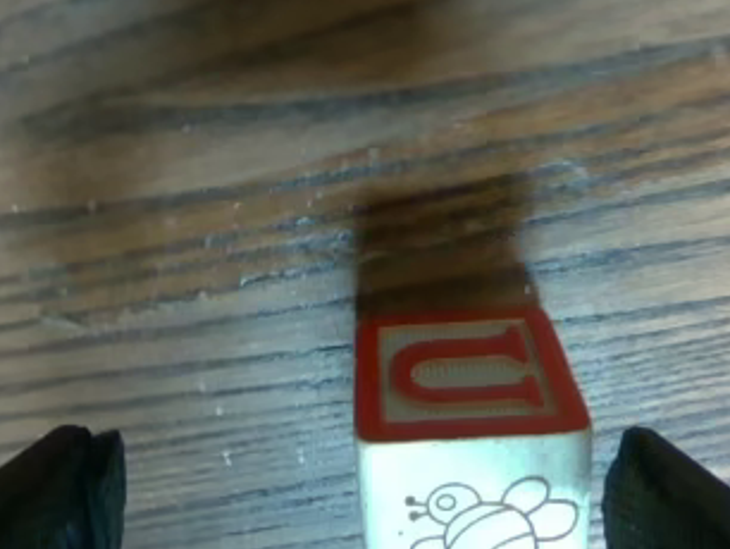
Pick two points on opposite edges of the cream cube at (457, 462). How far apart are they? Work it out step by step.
Physical size ≈ 2.8 cm
Edge pixels: (361, 468), (590, 455)
Apparent size = √((590 - 361)² + (468 - 455)²) = 229 px
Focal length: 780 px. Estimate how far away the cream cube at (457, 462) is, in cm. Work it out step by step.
Distance from the camera = focal length × physical size / apparent size = 780 × 2.8 / 229 = 9.5 cm
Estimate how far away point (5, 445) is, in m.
0.14
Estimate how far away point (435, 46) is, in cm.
10.7
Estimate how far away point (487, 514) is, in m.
0.10
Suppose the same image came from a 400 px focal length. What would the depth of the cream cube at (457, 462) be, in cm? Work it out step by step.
Distance from the camera = focal length × physical size / apparent size = 400 × 2.8 / 229 = 4.9 cm
